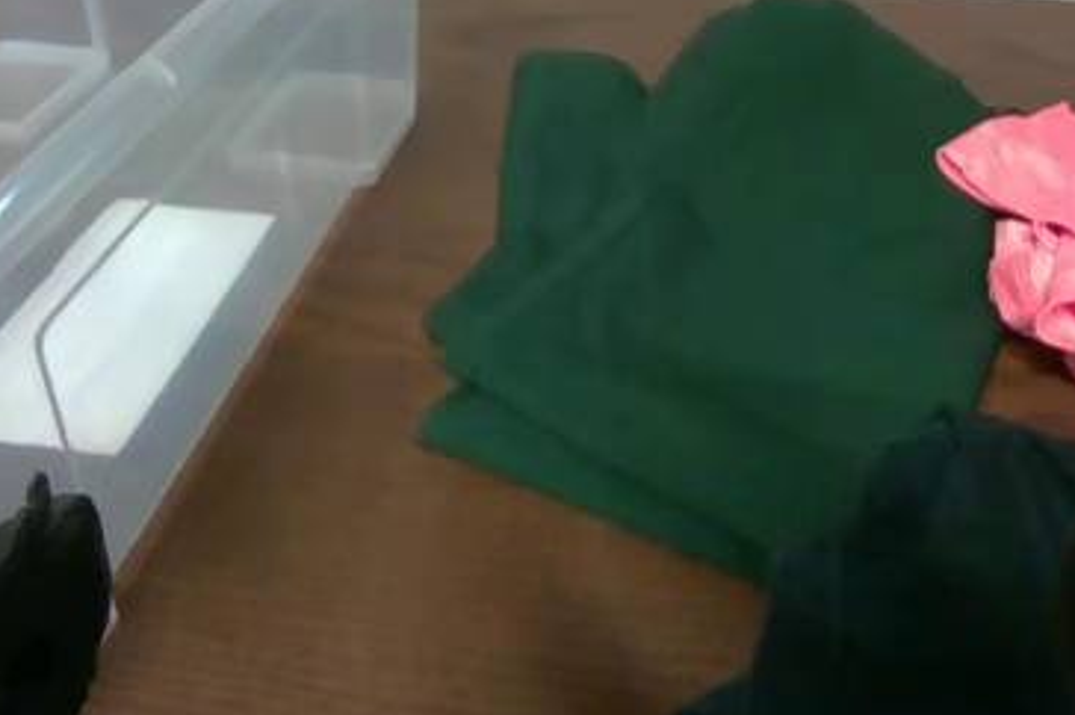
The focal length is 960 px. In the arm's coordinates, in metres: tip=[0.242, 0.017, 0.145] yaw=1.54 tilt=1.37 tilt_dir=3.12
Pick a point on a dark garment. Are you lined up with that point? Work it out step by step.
Dark garment: pixel (973, 589)
Going straight down, the gripper lands: below the picture
Offset right in the picture ≈ 0.087 m
Offset up in the picture ≈ 0.073 m
Picture right, in the arm's axes = (cos(yaw), sin(yaw)) = (cos(1.54), sin(1.54)) = (0.031, 1.000)
Picture up, in the arm's axes = (-sin(yaw), cos(yaw)) = (-1.000, 0.031)
Move = offset right × picture right + offset up × picture up = 0.087 × (0.031, 1.000) + 0.073 × (-1.000, 0.031) = (-0.070, 0.089) m
New position = tip + move = (0.242, 0.017) + (-0.070, 0.089) = (0.172, 0.106) m
Length of the move = √((-0.070)² + 0.089²) = 0.113 m
Lined up (within 0.02 m)? 0.113 ≥ 0.02, so no
